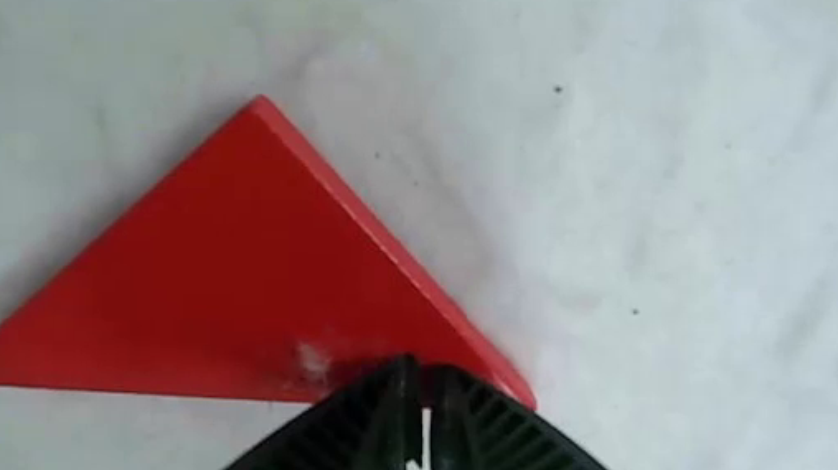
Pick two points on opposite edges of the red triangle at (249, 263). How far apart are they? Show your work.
Real size ≈ 5.1 cm
Edge pixels: (242, 398), (258, 97)
Apparent size = √((258 - 242)² + (398 - 97)²) = 301 px
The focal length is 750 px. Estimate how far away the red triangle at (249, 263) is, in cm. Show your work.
Distance from the camera = focal length × real size / apparent size = 750 × 5.1 / 301 = 12.7 cm
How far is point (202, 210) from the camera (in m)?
0.12
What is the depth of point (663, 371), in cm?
13.4
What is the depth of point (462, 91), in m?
0.12
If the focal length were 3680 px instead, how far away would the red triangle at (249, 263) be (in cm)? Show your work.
Distance from the camera = focal length × real size / apparent size = 3680 × 5.1 / 301 = 62.4 cm
